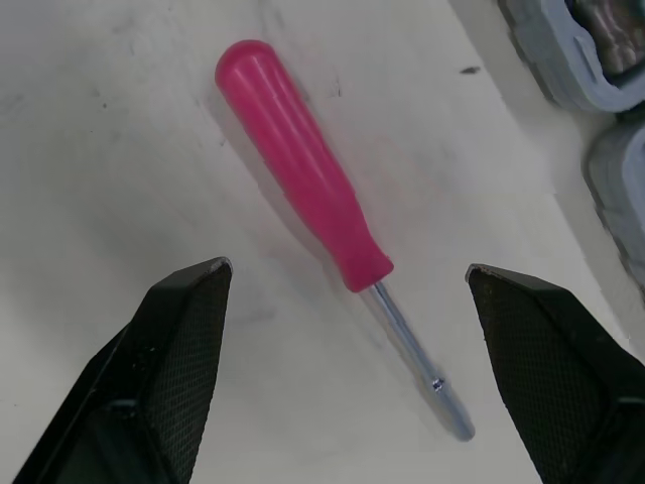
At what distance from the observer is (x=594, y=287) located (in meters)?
0.163

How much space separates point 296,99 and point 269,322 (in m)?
0.080

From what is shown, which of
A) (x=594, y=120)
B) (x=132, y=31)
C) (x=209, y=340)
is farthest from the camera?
(x=594, y=120)

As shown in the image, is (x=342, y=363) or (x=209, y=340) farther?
(x=342, y=363)

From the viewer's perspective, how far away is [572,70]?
0.119m

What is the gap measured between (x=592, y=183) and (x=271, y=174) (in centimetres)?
12.2

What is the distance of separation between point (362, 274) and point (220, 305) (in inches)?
2.16

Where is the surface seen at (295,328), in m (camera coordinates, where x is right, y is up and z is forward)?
(-0.011, -0.032, 0.151)

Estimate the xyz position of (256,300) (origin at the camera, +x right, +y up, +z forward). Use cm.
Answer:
(-2.5, -2.1, 14.7)

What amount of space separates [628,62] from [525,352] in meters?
0.103

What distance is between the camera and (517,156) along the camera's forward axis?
144mm

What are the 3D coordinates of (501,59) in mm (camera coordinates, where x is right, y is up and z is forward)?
(61, 64, 135)

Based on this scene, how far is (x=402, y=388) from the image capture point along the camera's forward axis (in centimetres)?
16.4

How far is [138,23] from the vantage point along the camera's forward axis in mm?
120

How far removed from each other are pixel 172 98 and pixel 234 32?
1.12 inches

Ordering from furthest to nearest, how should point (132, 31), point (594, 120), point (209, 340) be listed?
1. point (594, 120)
2. point (132, 31)
3. point (209, 340)

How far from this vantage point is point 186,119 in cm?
12.8

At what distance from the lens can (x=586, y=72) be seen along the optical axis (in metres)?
0.118

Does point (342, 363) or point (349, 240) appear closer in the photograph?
point (349, 240)

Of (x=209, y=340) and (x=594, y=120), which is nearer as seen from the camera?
(x=209, y=340)

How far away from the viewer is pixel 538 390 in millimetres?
72

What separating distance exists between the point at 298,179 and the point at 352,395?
9.4 cm

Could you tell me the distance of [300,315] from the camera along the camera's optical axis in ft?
0.494
